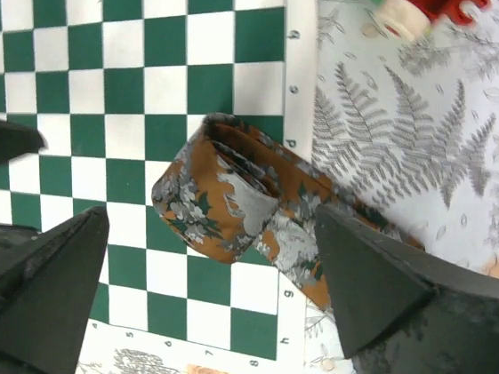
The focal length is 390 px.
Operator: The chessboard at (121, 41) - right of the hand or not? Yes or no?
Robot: no
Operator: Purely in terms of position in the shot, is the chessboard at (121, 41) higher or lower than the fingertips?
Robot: higher
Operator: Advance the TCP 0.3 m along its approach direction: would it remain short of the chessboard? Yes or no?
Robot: no
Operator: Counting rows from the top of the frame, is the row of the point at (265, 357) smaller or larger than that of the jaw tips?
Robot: larger
